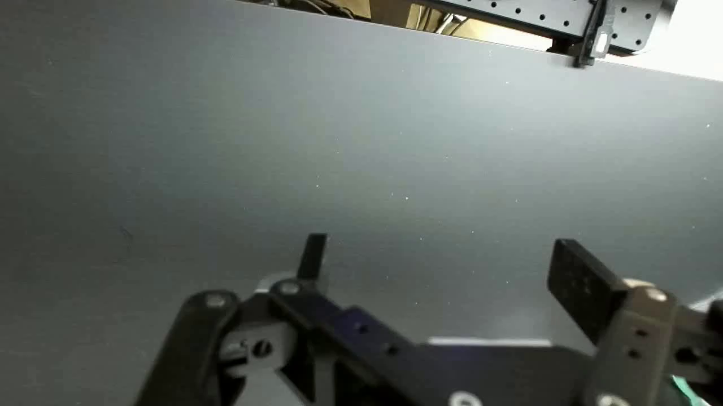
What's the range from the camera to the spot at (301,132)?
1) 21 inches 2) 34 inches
1)
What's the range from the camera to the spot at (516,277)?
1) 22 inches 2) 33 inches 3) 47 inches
1)
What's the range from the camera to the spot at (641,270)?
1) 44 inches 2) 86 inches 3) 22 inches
3)
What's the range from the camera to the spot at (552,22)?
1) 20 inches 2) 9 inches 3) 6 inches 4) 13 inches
1)
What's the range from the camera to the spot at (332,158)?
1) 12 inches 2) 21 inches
2)
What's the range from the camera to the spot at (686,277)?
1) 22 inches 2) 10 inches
1)
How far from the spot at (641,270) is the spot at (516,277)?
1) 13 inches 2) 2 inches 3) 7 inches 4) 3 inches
3)
